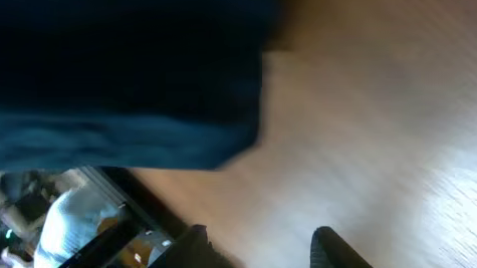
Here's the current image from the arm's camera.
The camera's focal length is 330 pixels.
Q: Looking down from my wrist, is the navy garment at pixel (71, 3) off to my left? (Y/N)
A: Y
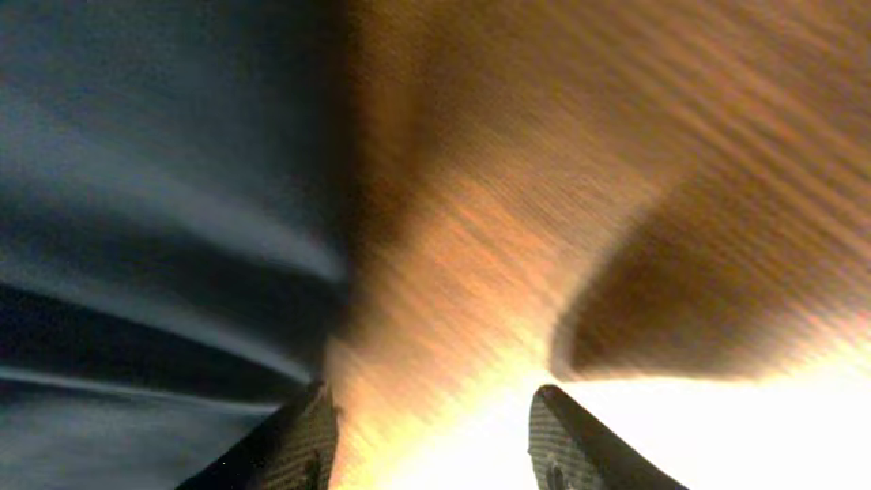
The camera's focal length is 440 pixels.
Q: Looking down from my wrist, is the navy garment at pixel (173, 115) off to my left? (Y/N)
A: Y
